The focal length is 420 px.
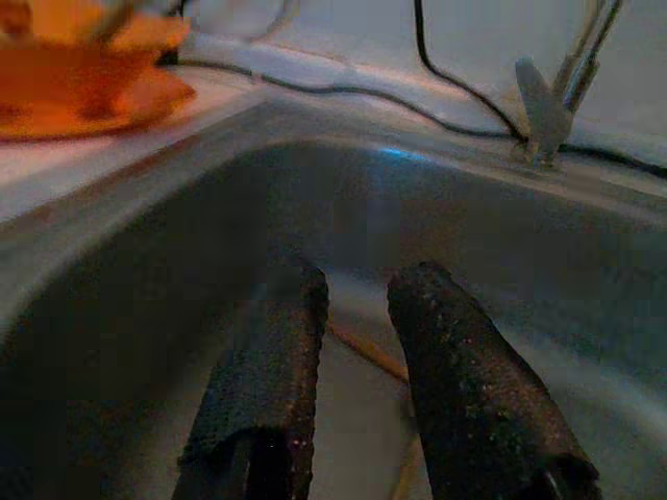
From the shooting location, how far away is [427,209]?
0.38 m

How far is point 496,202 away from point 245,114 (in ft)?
0.76

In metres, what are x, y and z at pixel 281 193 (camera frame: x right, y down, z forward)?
(-0.041, -0.046, 0.356)

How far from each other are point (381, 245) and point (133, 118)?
235 millimetres

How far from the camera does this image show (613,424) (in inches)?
14.39

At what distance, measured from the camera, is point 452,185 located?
364 mm

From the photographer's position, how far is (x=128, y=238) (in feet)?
0.72

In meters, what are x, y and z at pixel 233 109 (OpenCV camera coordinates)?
(-0.086, -0.122, 0.371)

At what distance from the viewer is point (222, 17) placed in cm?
44.3

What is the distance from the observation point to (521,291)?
386mm

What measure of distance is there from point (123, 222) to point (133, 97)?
139 mm

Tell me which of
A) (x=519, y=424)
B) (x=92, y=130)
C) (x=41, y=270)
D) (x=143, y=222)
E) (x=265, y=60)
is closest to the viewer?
(x=519, y=424)

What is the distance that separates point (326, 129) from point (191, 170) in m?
0.14

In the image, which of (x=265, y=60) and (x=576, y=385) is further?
(x=265, y=60)

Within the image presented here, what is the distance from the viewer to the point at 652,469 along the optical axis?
340mm

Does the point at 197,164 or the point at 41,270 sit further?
the point at 197,164

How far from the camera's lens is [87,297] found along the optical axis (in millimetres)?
192

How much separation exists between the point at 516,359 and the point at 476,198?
31.7cm

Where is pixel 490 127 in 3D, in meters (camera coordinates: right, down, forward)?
(0.155, -0.116, 0.404)

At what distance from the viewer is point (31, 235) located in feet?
0.61

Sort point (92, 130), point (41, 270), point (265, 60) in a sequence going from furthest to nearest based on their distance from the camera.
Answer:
point (265, 60)
point (92, 130)
point (41, 270)

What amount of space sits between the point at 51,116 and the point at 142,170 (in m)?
0.09

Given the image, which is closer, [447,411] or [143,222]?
[447,411]
